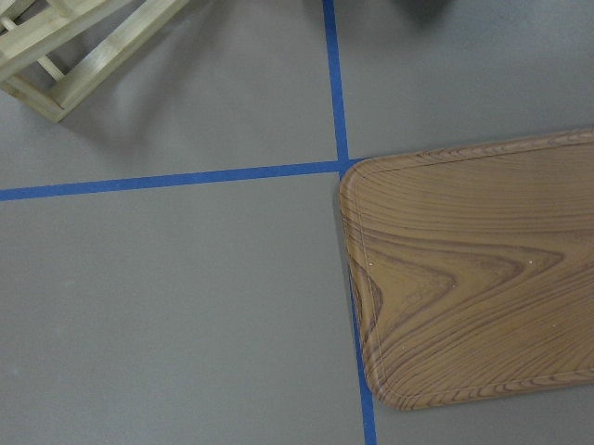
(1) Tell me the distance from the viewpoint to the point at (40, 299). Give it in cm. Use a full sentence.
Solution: The point at (40, 299) lies at roughly 37.7 centimeters from the camera.
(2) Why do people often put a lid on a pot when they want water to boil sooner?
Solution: A lid keeps heat and steam from escaping, so the water heats up faster.
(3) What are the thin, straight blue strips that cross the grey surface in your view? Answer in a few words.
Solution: Lines of blue tape
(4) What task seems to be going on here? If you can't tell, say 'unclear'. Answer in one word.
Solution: Unclear
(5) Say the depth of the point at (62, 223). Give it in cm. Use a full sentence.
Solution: The point at (62, 223) sits 38.2 centimeters from the camera.
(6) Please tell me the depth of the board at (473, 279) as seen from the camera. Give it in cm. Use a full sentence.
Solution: The camera sees the board at (473, 279) at a depth of 36.7 centimeters.
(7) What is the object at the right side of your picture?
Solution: It is a brown wood-grain tray with rounded corners and a raised rim.
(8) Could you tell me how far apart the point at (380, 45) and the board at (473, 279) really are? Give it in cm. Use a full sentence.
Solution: The point at (380, 45) and the board at (473, 279) are 22.5 centimeters apart.
